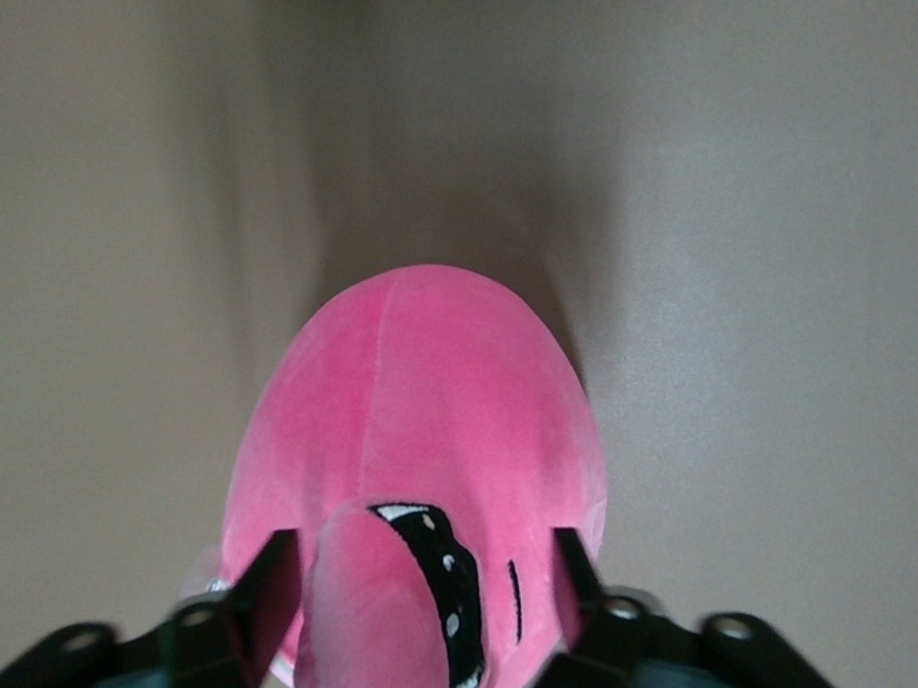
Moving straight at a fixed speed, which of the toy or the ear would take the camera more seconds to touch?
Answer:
the toy
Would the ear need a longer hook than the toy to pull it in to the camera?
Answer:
no
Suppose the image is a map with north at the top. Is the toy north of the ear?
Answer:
yes
